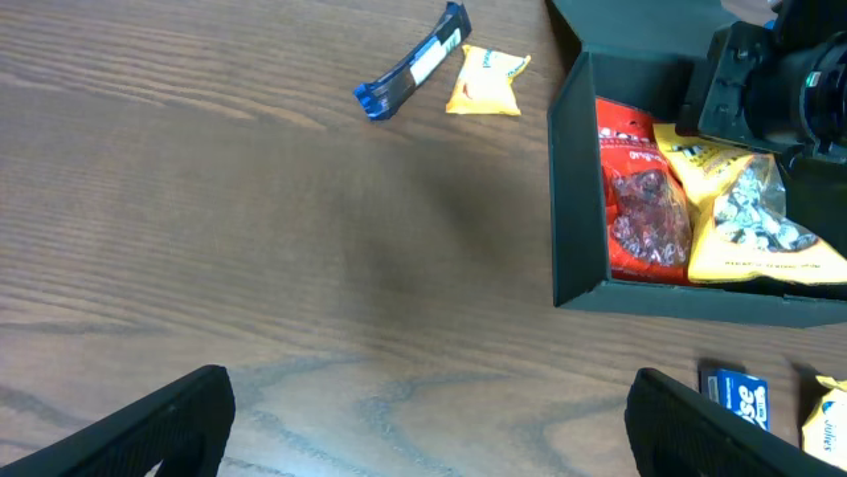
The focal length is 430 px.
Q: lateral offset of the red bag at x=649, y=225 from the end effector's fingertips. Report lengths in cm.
right by 16.3 cm
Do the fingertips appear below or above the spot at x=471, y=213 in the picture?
below
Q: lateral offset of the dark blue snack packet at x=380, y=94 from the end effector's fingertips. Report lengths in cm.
left by 3.9 cm
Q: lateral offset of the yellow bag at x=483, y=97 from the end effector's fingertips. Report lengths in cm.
right by 4.8 cm
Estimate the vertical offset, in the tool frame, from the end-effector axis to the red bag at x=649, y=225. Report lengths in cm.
down by 5.8 cm
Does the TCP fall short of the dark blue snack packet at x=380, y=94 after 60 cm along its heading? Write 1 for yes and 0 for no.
0
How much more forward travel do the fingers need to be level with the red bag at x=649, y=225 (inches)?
8.5 in
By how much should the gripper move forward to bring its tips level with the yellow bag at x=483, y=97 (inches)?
12.2 in
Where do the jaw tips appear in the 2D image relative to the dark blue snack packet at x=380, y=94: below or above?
below
